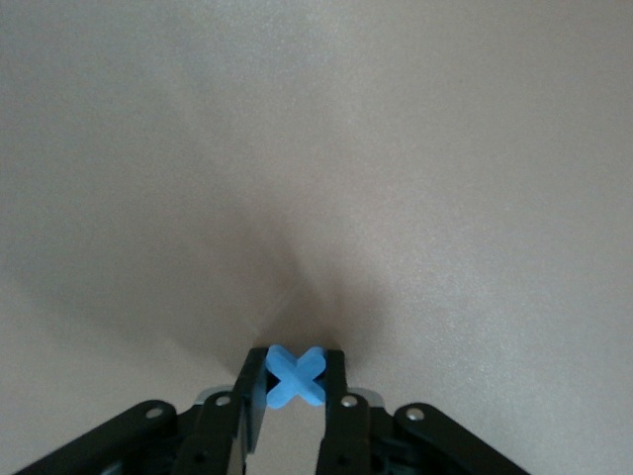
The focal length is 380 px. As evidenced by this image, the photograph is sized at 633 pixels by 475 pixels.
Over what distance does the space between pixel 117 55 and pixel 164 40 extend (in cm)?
1.8

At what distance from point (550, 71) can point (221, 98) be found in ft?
0.394

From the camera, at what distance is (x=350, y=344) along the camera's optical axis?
0.154m

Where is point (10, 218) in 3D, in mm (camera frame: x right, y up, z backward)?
(-118, 9, -145)

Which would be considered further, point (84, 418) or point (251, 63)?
point (84, 418)

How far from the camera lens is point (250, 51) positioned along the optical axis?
136 mm

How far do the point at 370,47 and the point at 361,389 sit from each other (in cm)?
12.9

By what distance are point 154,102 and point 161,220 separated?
0.043 metres

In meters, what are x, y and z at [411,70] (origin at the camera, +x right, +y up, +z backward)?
(0.033, 0.062, -0.138)

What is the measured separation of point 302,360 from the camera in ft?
0.493

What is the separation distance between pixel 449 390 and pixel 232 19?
16.5 cm

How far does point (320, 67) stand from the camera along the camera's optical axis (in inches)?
5.41

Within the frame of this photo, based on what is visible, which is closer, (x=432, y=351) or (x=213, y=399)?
(x=213, y=399)

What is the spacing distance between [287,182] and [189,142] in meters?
0.039

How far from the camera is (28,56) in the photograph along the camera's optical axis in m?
0.136

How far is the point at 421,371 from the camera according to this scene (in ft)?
0.513

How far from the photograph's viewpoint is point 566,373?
0.516 ft

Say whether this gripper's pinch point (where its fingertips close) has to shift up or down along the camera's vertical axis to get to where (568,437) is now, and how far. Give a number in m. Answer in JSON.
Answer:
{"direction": "down", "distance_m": 0.022}

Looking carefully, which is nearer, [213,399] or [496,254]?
[213,399]

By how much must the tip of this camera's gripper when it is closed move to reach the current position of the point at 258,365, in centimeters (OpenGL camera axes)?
(-1.3, 1.5, 1.8)

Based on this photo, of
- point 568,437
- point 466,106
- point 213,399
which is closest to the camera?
point 213,399

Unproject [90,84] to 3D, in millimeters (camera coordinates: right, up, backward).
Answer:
(-83, 57, -138)

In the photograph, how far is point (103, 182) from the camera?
14.3 cm

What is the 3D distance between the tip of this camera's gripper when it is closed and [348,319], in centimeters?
4.0

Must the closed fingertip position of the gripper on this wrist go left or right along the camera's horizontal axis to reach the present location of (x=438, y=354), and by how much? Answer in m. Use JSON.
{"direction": "right", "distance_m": 0.059}

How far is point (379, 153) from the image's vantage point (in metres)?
0.142

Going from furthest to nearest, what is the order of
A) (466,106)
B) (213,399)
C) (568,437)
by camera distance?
(568,437) > (466,106) > (213,399)
